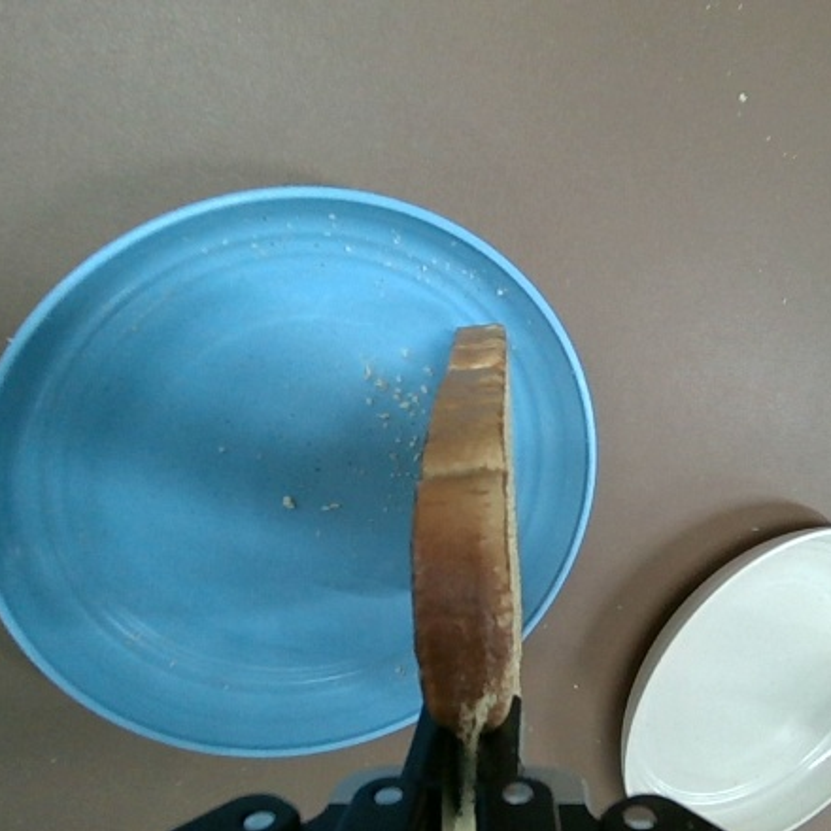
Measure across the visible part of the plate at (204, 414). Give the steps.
True span ~ 19.5 cm
Opposite edges: (30, 658), (526, 277)
Span in the image = sqrt((526 - 30)**2 + (658 - 277)**2) = 625 px
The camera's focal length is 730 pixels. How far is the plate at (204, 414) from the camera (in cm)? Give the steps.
Depth = focal length * true span / span in the image = 730 * 19.5 / 625 = 22.8 cm
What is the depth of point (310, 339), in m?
0.244
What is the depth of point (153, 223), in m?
0.203
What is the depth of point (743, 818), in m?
0.429
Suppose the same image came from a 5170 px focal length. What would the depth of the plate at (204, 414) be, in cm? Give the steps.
Depth = focal length * true span / span in the image = 5170 * 19.5 / 625 = 161.3 cm
